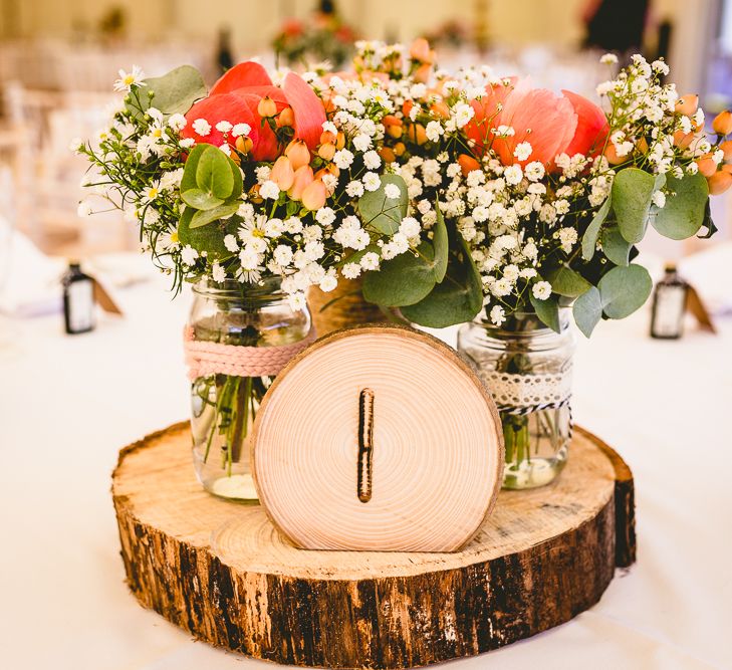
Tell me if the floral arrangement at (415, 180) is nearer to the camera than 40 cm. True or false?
false
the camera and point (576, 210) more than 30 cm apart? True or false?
true
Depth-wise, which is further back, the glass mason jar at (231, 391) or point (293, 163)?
glass mason jar at (231, 391)
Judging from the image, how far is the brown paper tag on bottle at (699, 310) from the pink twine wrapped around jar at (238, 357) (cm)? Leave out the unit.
65.6
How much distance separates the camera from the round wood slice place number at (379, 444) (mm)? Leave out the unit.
798
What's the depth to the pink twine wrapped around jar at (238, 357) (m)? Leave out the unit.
0.811
